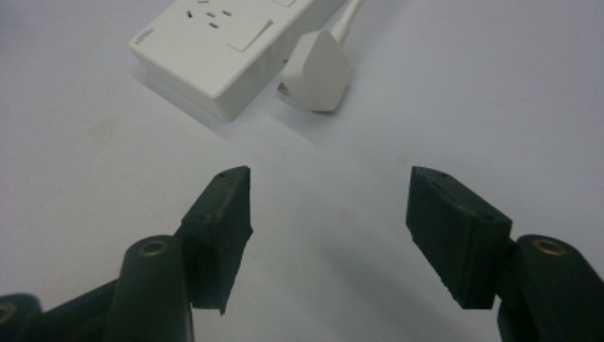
Looking at this photo, is the plug at pixel x=318, y=69 farther from the camera than pixel x=96, y=150? Write 1 for yes and 0 for no.

0

Could you work out the distance between pixel x=96, y=150 and the plug at pixel x=318, y=69 (centimeters)? Roughly is fine.

15cm.

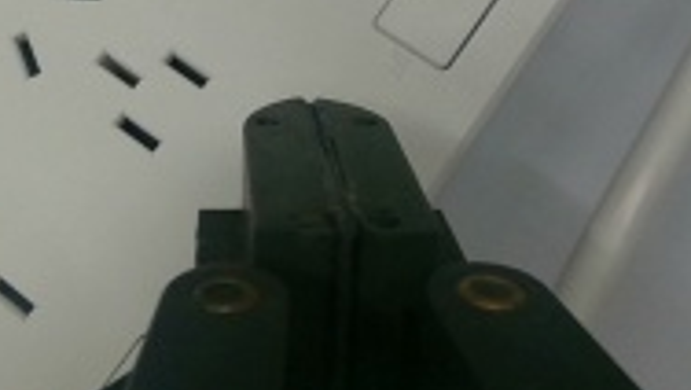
Looking at this photo, is pixel x=251, y=285 farther from the camera than the power strip at pixel x=67, y=104? Write 1 for yes and 0 for no.

0

Could you work out the distance between pixel x=170, y=358 and pixel x=137, y=20 (centimeters)? Roughly is fine.

8cm.

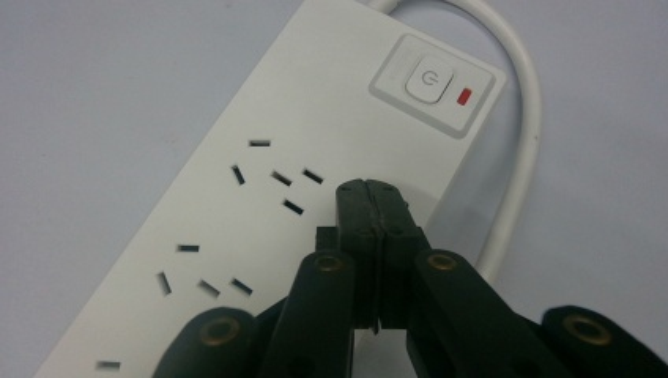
Could you work out the distance between the red light at pixel x=465, y=96 and the strip at pixel x=237, y=229 (centimeters)? Roughly is fine.

9cm.

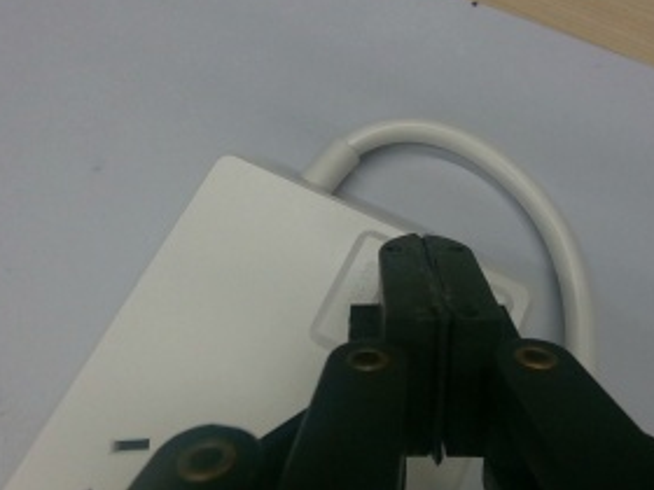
Could you work out the distance between pixel x=365, y=12 and pixel x=66, y=47 (centimeters)? Roughly is fine.

10cm.

